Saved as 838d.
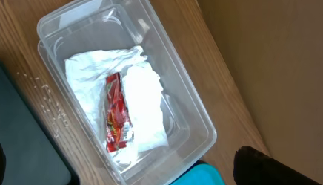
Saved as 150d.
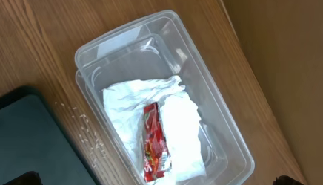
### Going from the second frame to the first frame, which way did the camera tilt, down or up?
down

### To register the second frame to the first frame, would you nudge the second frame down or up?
up

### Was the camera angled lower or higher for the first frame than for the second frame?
lower

